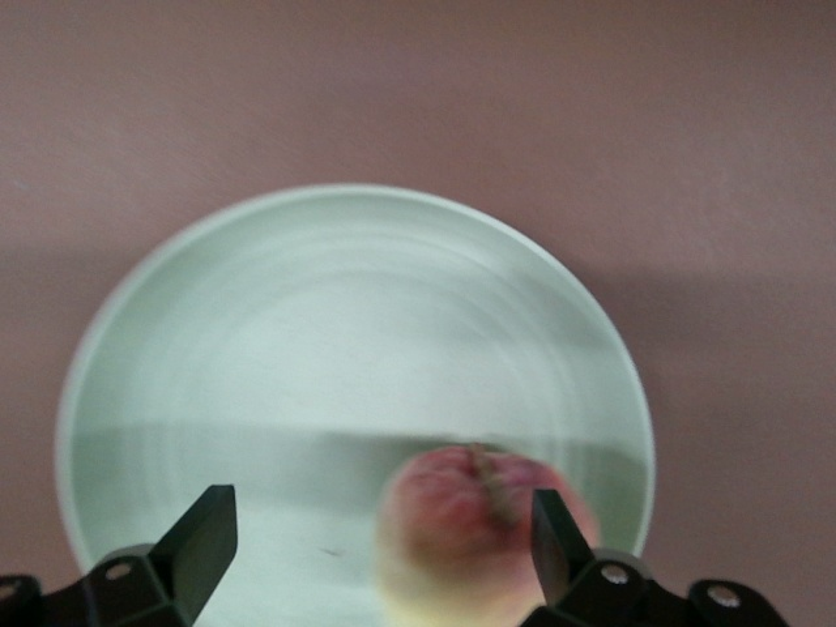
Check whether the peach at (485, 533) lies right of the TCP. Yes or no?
Yes
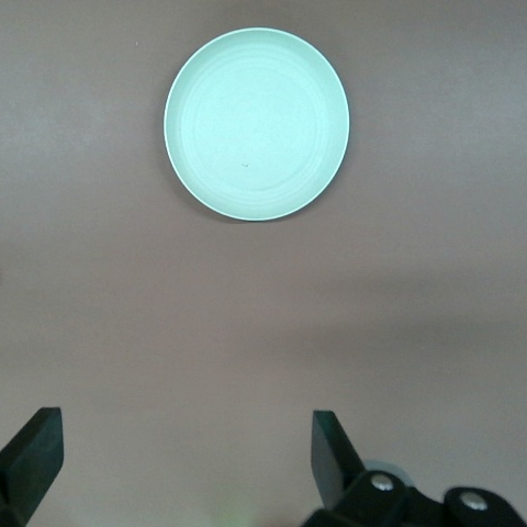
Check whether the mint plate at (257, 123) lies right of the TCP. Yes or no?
Yes
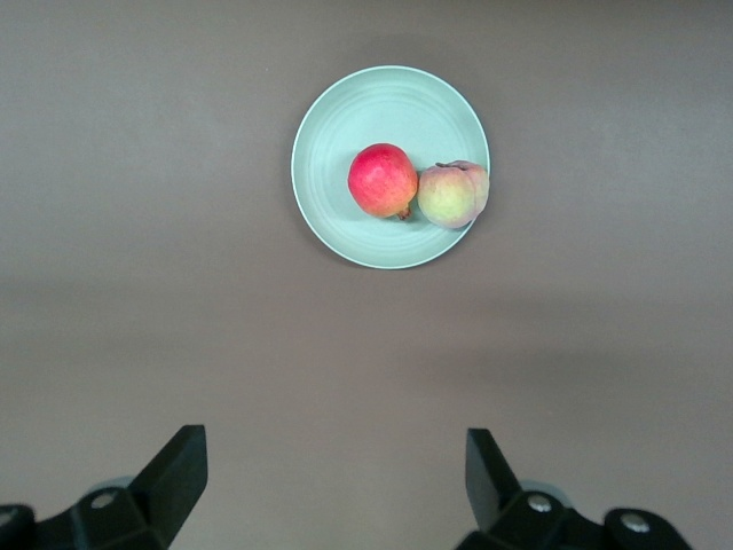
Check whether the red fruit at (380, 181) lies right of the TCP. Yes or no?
Yes
